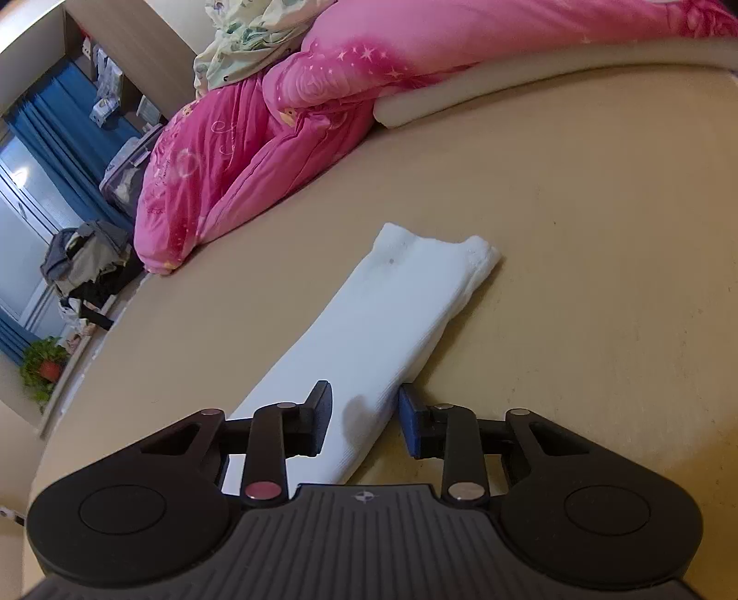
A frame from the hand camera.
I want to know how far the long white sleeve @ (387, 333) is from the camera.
about 17.3 cm

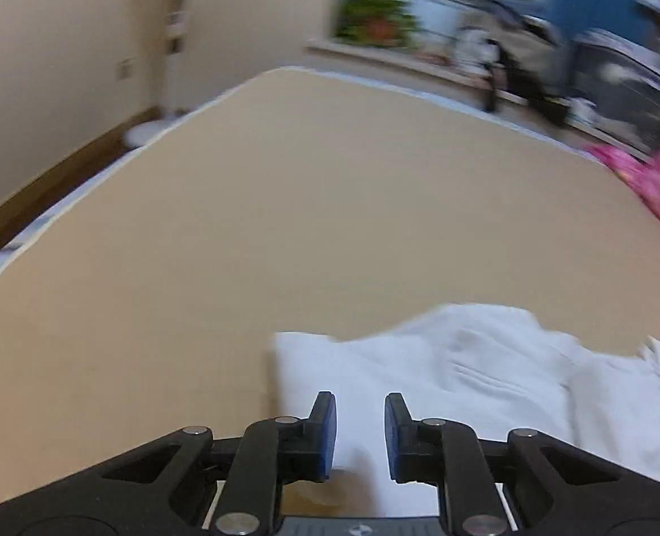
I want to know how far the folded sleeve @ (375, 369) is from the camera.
about 30.8 cm

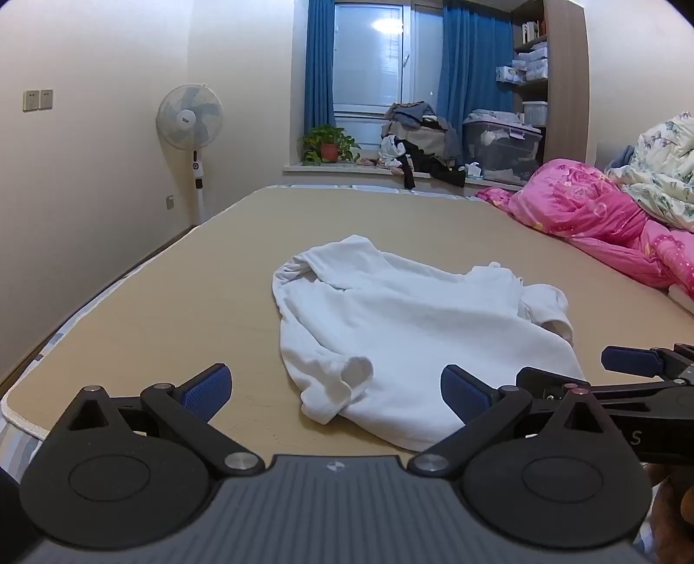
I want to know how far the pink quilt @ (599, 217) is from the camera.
about 92.3 cm

